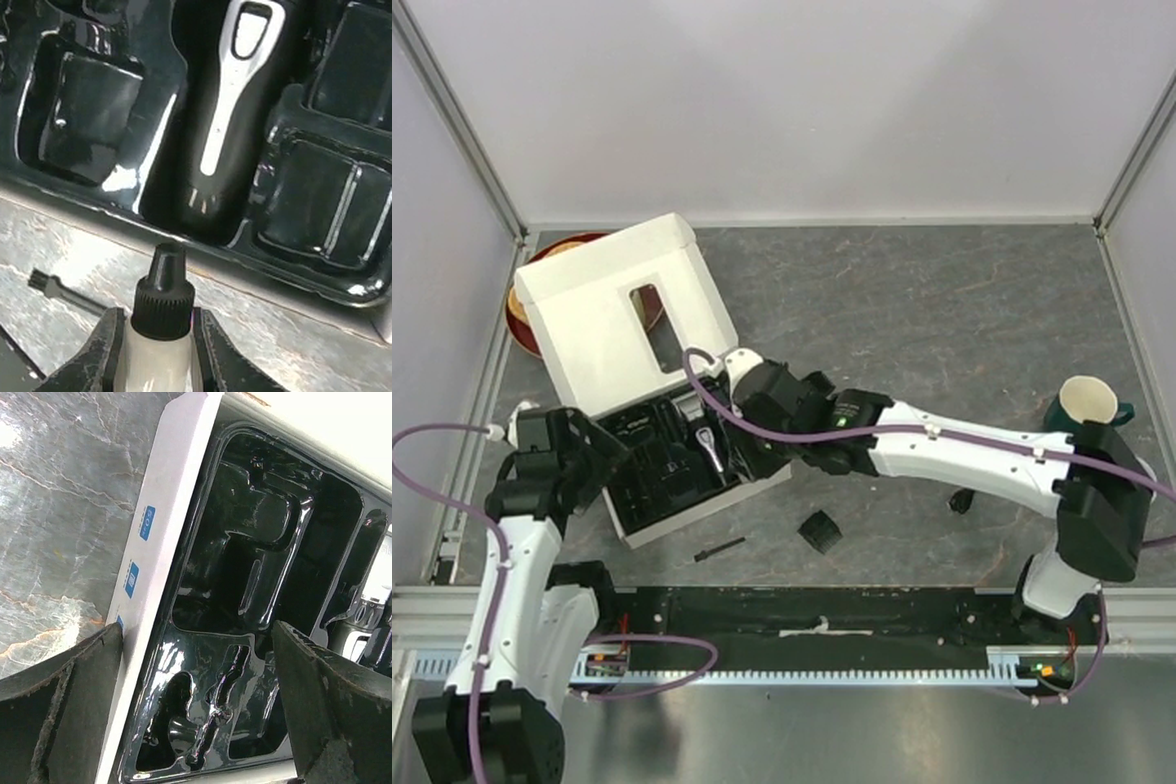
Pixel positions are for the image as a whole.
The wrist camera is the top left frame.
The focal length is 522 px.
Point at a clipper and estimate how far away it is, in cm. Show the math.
Pixel: (245, 75)
Edges: (210, 61), (280, 86)
Size in pixels = √((280 − 210)² + (86 − 61)²) = 74 px
Real size ≈ 3.2 cm
Depth = focal length × real size / size in pixels = 522 × 3.2 / 74 = 22.6 cm
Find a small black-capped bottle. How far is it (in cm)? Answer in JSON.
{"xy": [156, 334], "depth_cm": 13.7}
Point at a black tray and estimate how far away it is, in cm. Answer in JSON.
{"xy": [371, 61], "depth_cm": 20.7}
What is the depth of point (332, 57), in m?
0.210
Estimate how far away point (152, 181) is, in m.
0.238
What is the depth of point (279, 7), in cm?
21.4
